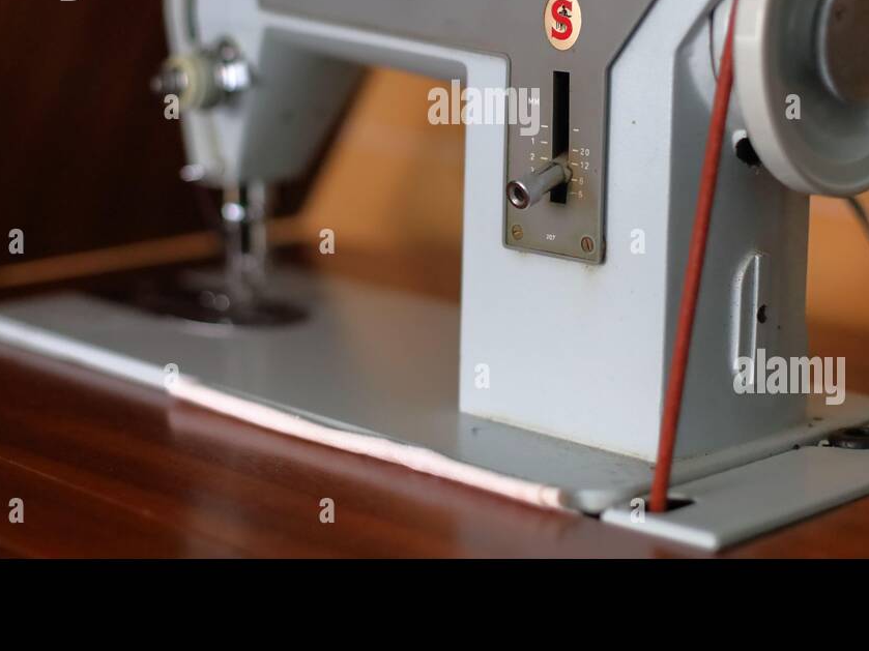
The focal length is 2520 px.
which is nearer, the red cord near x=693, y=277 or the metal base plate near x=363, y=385 red cord
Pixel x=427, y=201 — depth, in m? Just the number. 1.422
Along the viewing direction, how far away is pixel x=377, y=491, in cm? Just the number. 96.5
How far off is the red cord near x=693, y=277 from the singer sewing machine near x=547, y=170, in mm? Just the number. 86
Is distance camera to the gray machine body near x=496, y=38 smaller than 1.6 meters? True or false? True.
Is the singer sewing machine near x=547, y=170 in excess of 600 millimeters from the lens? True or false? True.
